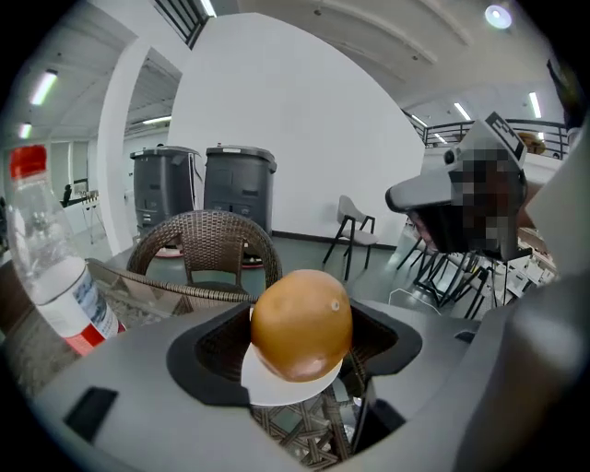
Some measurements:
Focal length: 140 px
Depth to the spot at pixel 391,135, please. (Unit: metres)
about 1.53 m
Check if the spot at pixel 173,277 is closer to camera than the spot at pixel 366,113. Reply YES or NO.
YES
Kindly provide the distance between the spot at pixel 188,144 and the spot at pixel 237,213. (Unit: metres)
about 1.43 m
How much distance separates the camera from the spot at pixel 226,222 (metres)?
about 0.54 m
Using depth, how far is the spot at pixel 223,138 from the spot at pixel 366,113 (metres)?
about 1.90 m
